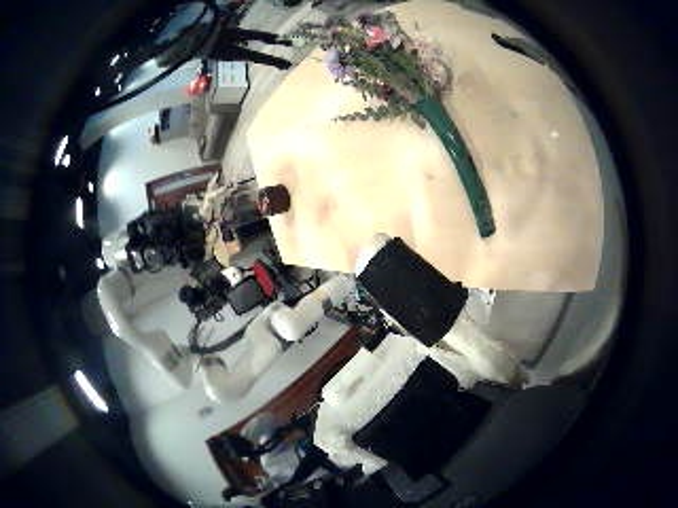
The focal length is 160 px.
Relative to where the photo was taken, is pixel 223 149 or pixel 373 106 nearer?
pixel 373 106

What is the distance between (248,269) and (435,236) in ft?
7.818

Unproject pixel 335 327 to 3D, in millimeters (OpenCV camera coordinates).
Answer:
(29, 982, 1911)

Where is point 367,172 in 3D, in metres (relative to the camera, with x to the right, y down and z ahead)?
(0.084, -0.191, 0.364)

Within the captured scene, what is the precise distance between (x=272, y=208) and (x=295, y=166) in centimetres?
17.9

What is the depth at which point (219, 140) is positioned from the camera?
2.514 m

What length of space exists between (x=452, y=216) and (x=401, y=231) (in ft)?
0.402

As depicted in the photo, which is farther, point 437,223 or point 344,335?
point 344,335

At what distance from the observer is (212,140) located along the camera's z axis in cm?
232.3

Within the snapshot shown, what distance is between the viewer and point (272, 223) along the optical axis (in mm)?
797

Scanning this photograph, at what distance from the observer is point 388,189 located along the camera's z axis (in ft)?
1.138

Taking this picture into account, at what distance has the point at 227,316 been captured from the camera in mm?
2058

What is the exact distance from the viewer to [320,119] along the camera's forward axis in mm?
379

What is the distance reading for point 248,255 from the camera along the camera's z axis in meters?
2.770

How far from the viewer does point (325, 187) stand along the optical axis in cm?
47.2

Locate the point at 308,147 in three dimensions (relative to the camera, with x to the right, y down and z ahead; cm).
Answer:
(-8.1, -33.0, 45.2)

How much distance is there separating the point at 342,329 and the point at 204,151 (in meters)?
4.575

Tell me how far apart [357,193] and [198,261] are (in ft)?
1.252

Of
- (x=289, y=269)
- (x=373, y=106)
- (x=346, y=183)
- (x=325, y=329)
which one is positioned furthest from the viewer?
(x=289, y=269)

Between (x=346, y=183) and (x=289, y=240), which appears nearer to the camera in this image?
(x=346, y=183)

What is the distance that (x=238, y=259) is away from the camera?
266.1cm

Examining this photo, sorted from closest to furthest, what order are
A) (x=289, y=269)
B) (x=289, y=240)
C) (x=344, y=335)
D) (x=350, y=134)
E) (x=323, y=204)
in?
1. (x=350, y=134)
2. (x=323, y=204)
3. (x=289, y=240)
4. (x=344, y=335)
5. (x=289, y=269)

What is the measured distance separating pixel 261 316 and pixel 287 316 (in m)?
0.120
